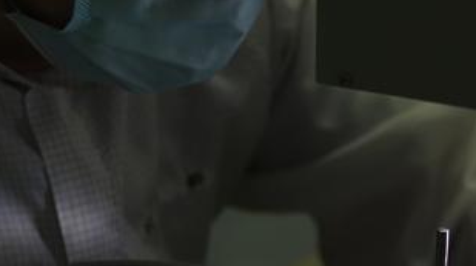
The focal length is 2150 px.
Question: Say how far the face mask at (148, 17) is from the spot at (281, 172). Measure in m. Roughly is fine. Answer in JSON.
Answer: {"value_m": 0.4}

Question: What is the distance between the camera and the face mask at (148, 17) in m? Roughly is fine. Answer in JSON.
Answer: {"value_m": 1.4}

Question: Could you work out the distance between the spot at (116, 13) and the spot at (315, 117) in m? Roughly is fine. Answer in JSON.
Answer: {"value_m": 0.4}

